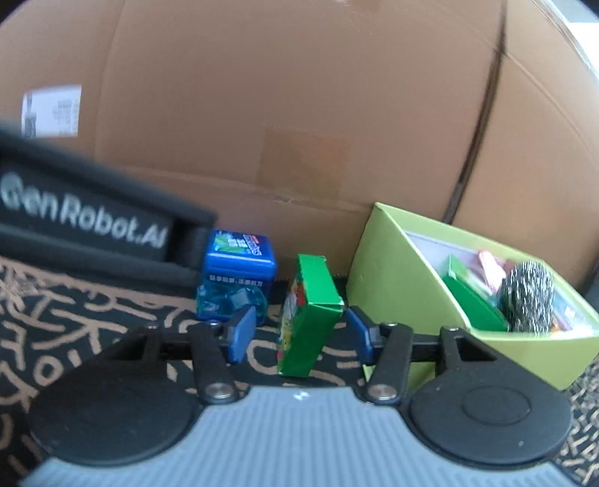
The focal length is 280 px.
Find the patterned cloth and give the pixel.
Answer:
(75, 337)

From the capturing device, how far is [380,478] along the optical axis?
38 millimetres

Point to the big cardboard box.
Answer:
[300, 112]

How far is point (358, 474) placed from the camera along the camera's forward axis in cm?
4.0

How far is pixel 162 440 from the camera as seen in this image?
4.3 centimetres

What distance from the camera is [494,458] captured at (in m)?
0.031

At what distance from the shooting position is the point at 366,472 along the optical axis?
40 millimetres

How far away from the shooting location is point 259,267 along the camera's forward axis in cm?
18.6

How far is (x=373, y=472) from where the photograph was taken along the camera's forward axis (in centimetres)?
3.9

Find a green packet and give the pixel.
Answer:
(472, 304)

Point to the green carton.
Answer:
[309,318]

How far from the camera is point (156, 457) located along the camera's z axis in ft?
0.129

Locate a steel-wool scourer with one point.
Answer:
(528,296)
